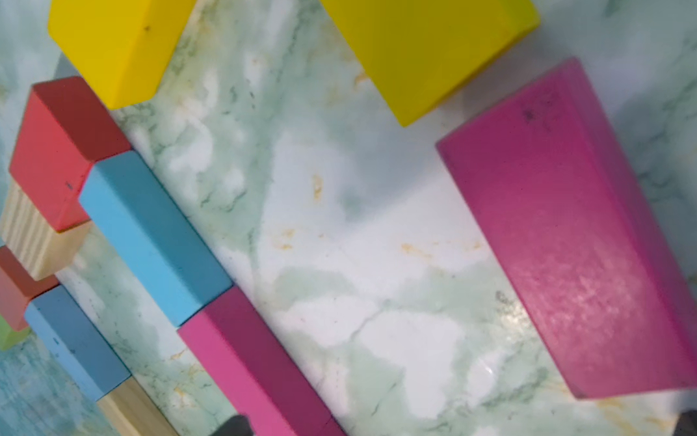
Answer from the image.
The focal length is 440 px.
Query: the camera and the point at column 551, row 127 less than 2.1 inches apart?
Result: no
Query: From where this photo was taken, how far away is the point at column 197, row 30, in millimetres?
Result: 132 millimetres
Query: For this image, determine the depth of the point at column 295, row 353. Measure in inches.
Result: 6.9 inches
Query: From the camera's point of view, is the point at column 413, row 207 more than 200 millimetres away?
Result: no
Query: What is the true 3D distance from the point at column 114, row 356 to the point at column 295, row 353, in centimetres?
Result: 15.6 centimetres
